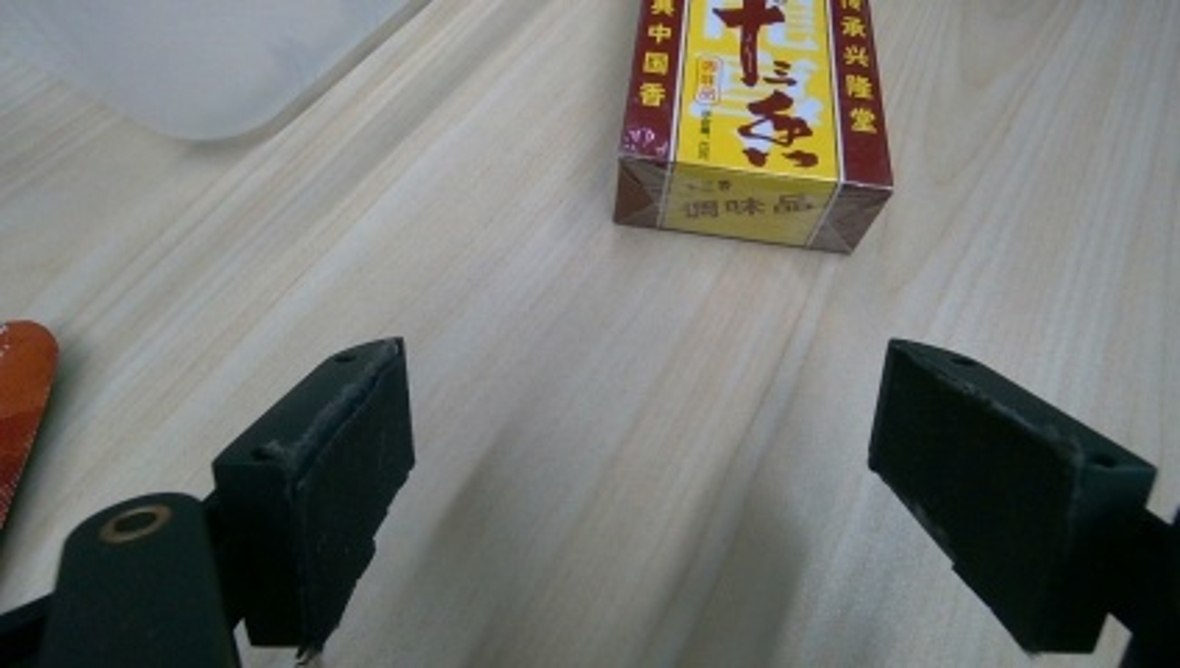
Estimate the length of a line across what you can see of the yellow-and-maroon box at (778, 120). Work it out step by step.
Real size ≈ 5.7 cm
Edge pixels: (626, 109), (884, 129)
Size in the image = sqrt((884 - 626)^2 + (129 - 109)^2) = 259 px
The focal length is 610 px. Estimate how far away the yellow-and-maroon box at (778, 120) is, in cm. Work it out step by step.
Depth = focal length * real size / size in the image = 610 * 5.7 / 259 = 13.4 cm
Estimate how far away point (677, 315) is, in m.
0.138
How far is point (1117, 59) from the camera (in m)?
0.182
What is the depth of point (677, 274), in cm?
14.3
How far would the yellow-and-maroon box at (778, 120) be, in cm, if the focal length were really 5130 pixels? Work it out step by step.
Depth = focal length * real size / size in the image = 5130 * 5.7 / 259 = 112.9 cm
